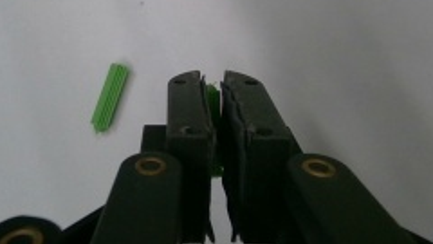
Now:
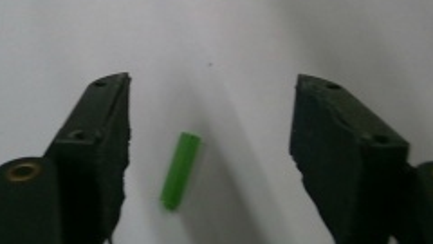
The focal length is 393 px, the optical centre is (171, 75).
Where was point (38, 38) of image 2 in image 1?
out of view
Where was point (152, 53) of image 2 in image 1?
out of view
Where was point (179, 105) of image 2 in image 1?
[112, 40]
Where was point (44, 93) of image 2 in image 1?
out of view
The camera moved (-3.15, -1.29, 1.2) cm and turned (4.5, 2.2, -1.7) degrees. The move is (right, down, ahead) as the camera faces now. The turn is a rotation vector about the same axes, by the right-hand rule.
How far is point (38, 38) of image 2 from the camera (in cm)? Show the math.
In image 1: out of view, so can't triangulate
Depth by eye ≈ 15.6 cm
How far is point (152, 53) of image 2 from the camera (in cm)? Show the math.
In image 1: out of view, so can't triangulate
Depth by eye ≈ 14.9 cm
